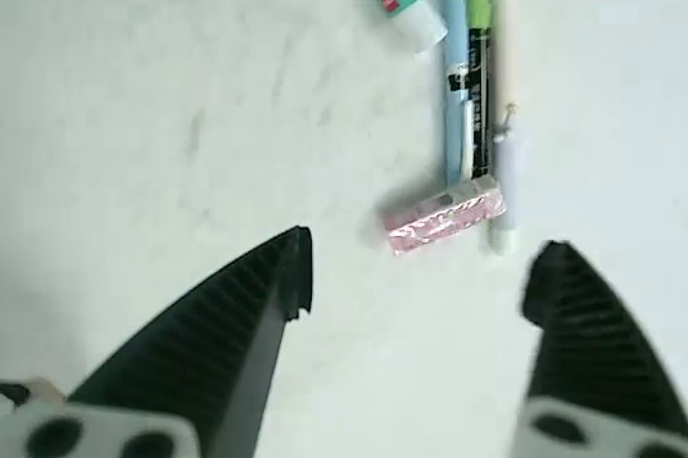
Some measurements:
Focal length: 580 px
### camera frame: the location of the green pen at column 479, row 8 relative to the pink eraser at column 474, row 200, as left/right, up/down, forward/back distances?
right: 0.2 centimeters; up: 9.6 centimeters; back: 0.1 centimeters

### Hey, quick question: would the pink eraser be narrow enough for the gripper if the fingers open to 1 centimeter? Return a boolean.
false

